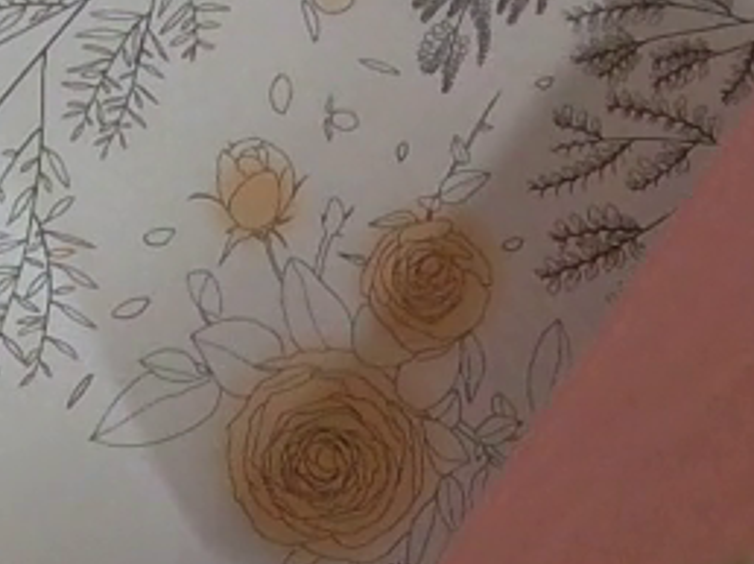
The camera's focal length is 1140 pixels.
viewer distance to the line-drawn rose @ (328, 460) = 22.3 cm
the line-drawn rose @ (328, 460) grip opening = 3.9 cm
